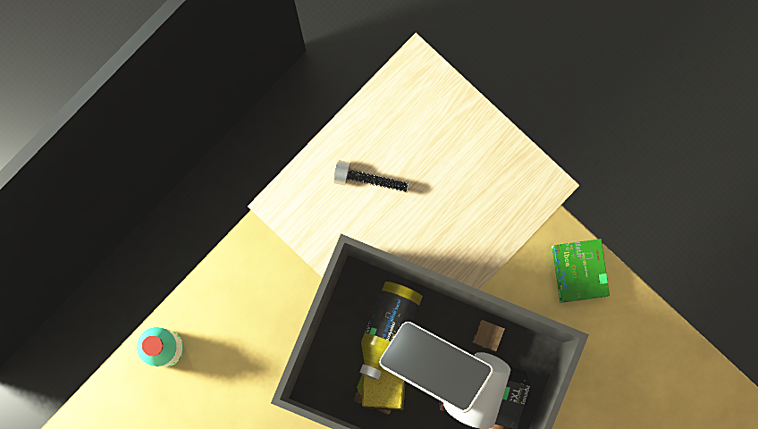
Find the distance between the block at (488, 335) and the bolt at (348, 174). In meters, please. 0.33
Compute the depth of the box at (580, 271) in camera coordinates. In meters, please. 2.45
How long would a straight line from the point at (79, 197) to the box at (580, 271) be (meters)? 0.91
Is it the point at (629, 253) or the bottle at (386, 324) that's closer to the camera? bottle at (386, 324)
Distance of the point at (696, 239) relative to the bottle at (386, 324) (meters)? 1.25
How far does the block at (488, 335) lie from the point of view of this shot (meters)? 2.42
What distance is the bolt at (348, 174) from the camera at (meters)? 2.46
